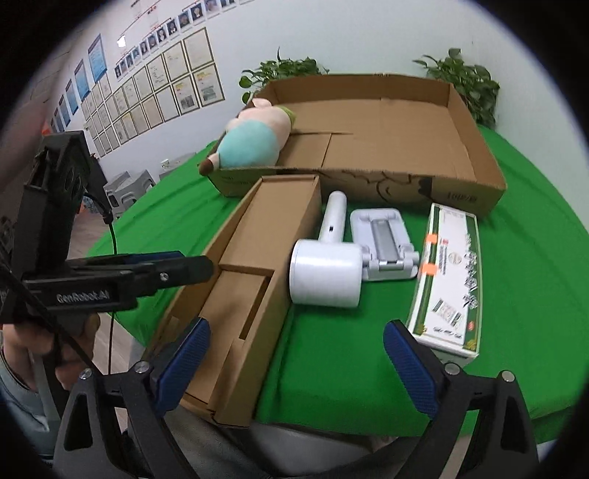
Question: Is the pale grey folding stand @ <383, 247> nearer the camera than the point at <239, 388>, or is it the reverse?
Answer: point at <239, 388>

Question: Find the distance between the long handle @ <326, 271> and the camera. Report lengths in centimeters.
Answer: 17.3

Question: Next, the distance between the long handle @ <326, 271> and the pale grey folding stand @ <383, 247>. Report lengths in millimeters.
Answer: 73

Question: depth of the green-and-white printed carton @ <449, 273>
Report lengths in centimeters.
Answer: 15.6

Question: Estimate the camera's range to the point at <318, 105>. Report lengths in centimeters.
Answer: 46.0

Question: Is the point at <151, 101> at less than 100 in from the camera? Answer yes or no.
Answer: Yes.

